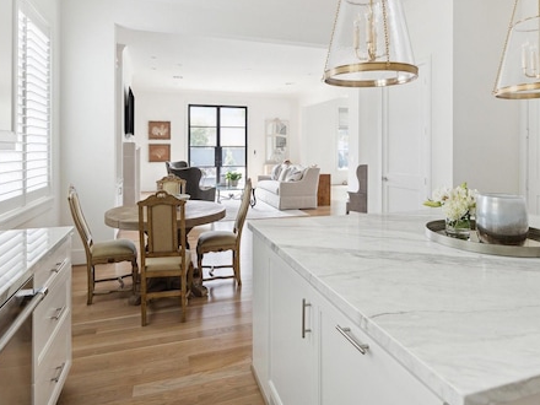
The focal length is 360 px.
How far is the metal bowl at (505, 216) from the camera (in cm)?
141.1
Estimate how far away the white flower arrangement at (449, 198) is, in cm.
157.5
